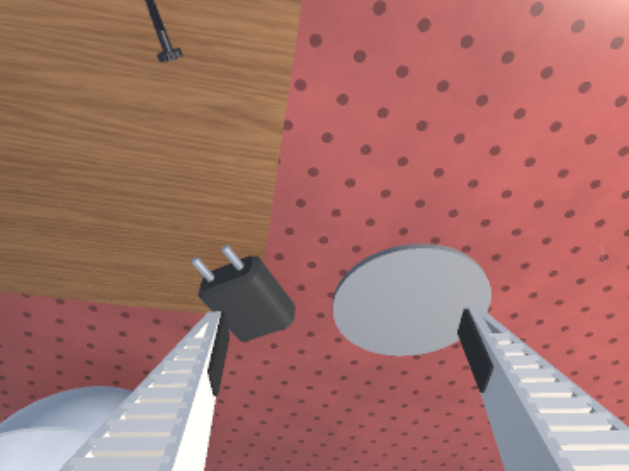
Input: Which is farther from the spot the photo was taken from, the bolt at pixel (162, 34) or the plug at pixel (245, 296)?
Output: That's the plug.
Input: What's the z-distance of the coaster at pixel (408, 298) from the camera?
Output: Close to 24.4 cm.
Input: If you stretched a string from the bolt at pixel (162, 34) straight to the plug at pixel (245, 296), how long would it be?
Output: approx 13.3 cm
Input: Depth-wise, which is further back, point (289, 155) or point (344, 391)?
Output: Farther: point (344, 391)
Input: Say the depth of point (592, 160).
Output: Point (592, 160) sits about 19.0 cm away.
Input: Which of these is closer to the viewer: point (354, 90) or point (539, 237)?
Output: Point (354, 90) is nearer the lens.
